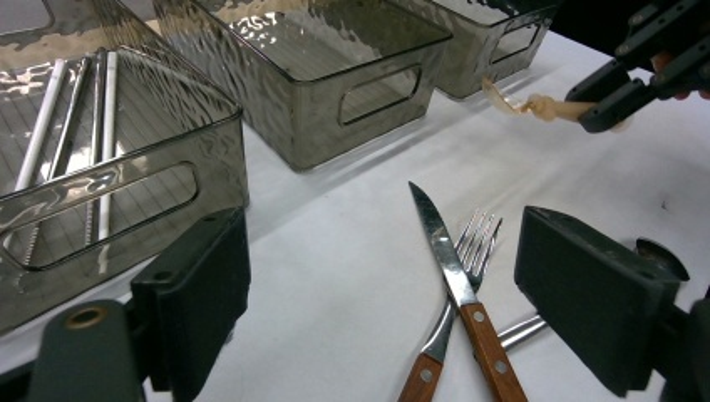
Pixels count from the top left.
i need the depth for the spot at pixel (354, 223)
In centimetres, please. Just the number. 24.8
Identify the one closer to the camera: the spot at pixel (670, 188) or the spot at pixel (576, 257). spot at pixel (576, 257)
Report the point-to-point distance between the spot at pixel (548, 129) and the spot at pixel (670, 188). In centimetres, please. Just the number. 11.1
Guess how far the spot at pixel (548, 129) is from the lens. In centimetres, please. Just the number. 35.4
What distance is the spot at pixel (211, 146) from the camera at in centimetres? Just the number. 19.1
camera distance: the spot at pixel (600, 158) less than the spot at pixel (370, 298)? No.
